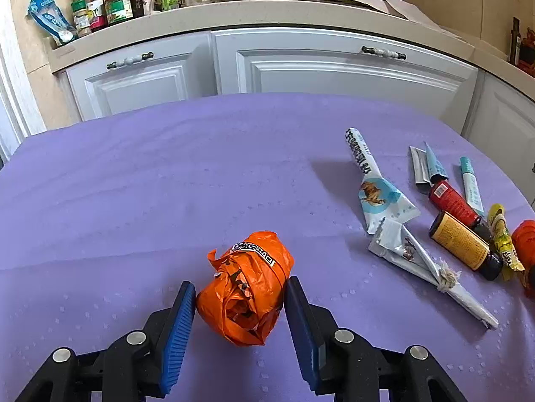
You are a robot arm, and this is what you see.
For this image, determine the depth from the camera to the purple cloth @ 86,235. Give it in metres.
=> 0.192
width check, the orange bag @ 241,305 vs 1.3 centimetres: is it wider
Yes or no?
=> yes
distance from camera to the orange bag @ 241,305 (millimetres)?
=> 105
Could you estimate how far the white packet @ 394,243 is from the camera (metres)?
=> 0.144
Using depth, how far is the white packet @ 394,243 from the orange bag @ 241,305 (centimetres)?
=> 10.8
